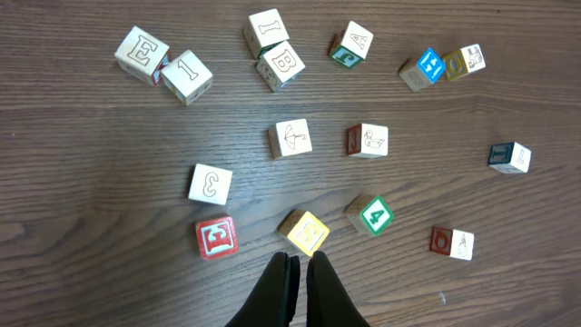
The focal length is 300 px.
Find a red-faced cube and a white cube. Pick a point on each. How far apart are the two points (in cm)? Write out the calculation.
Red-faced cube: at (214, 231), depth ≈ 23.9 cm
White cube: at (212, 178), depth ≈ 24.2 cm
Gap in the image plane ≈ 4.3 cm
Depth gap = 24.2 − 23.9 = 0.3 cm
Distance = √(gap in the image plane² + depth gap²) = √(4.3² + 0.3²) = 4.3 cm
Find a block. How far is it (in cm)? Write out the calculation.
Location: (142, 54)
Edge pixels: (132, 74), (154, 37)
Span in pixels = √((154 − 132)² + (74 − 37)²) = 43 px
Actual span ≈ 3.6 cm
Distance from the camera = focal length × actual span / span in pixels = 300 × 3.6 / 43 = 25.1 cm
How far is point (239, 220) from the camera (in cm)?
27.6
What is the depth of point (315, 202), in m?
0.301
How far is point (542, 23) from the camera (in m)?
0.436
